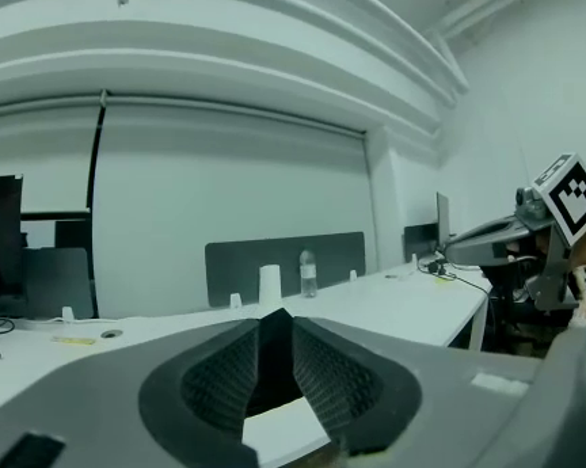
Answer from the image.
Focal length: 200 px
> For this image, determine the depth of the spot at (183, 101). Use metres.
0.847 m
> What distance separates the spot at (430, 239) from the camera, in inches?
59.0 in
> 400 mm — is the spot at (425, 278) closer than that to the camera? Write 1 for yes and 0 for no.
0
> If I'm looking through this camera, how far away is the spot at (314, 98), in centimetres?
103.7 cm
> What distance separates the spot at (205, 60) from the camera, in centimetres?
74.7 cm
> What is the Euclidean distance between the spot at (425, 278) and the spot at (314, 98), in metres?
1.130 m
